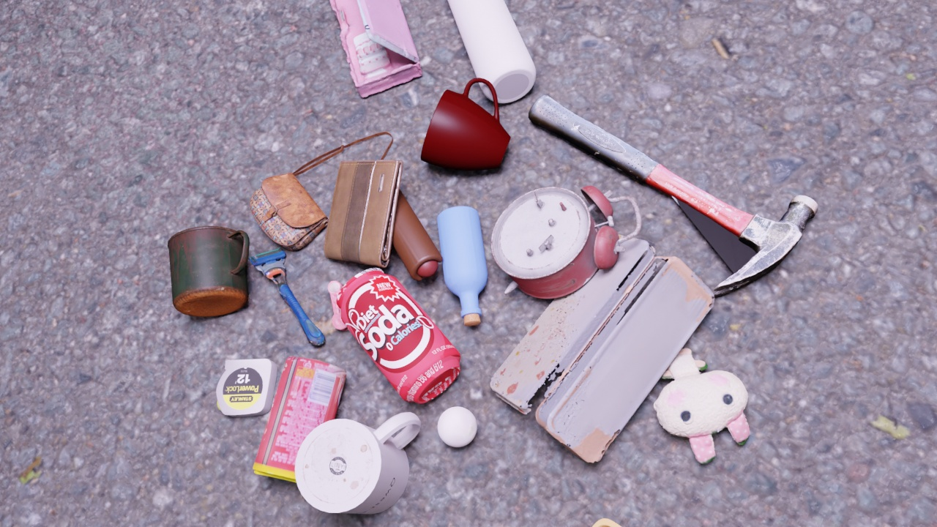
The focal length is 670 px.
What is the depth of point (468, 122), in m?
0.734
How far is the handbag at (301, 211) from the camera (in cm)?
81.9
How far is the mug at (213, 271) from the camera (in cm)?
76.9
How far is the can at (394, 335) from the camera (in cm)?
70.9
